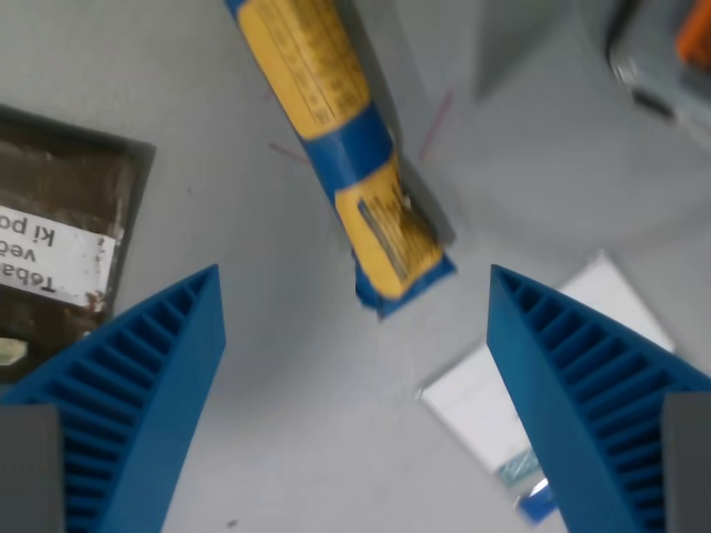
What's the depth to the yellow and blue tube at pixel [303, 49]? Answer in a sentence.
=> The picture puts the yellow and blue tube at pixel [303, 49] at a depth of 22.7cm.
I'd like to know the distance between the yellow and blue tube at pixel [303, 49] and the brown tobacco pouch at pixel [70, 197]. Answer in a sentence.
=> Taking depth into account, the yellow and blue tube at pixel [303, 49] and the brown tobacco pouch at pixel [70, 197] are 11.8cm apart.
